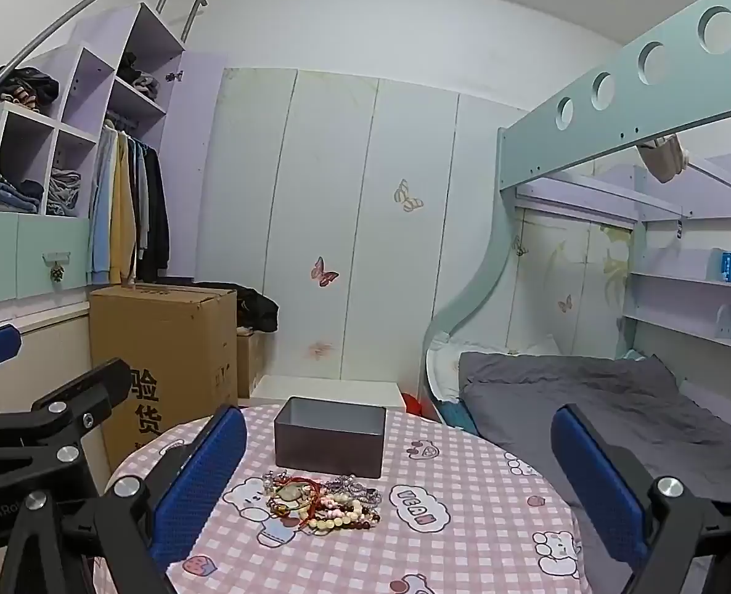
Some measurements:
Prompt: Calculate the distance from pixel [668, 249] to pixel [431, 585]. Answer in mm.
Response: 1960 millimetres.

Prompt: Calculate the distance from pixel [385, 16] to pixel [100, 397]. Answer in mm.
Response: 2097 millimetres.

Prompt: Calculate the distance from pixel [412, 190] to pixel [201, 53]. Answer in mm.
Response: 1266 millimetres.

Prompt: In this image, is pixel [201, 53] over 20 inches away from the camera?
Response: Yes.

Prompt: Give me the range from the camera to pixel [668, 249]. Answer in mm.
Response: 1468 millimetres.

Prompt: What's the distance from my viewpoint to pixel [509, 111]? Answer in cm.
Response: 164.9 centimetres.

